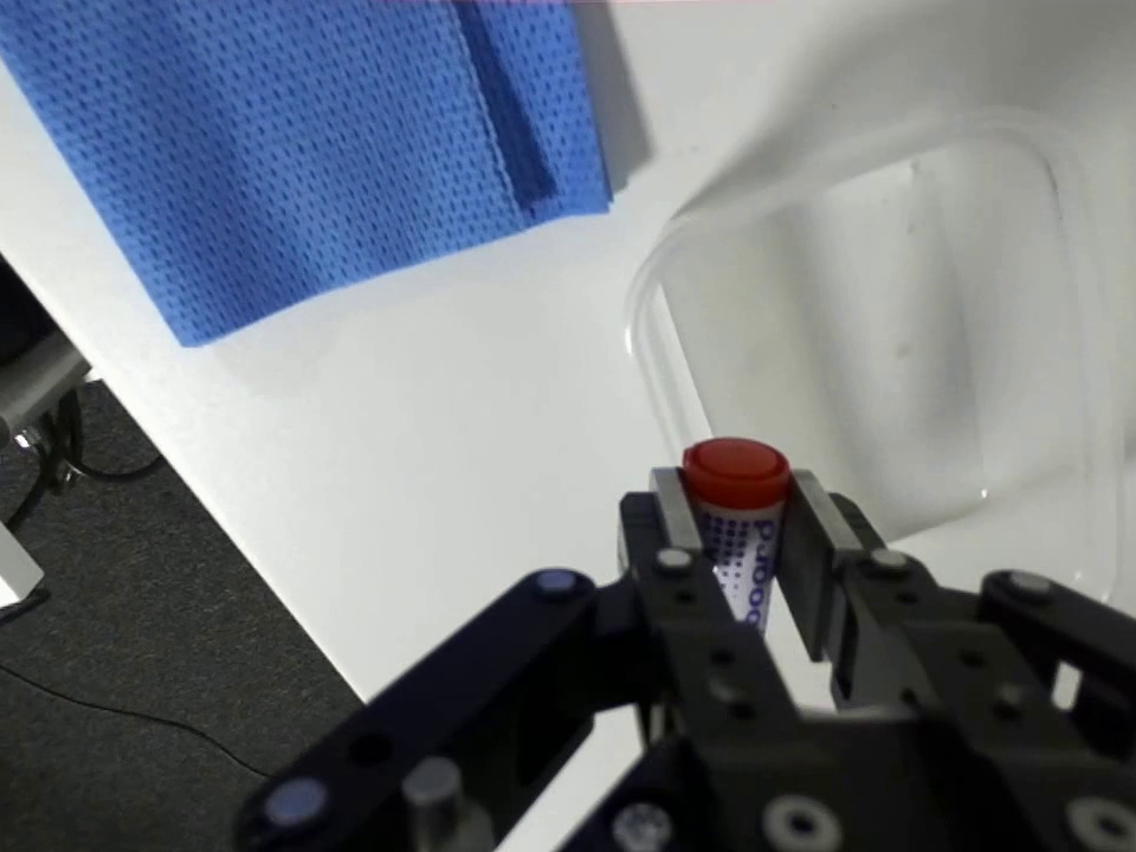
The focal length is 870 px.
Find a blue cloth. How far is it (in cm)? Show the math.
Position in the image: (309, 143)
Edge pixels: (75, 172), (604, 172)
Apparent size = 604 - 75 = 529 px
True size ≈ 13.6 cm
Depth = focal length × true size / apparent size = 870 × 13.6 / 529 = 22.4 cm
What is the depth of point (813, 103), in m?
0.241
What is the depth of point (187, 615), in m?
1.240
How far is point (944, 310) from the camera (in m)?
0.278
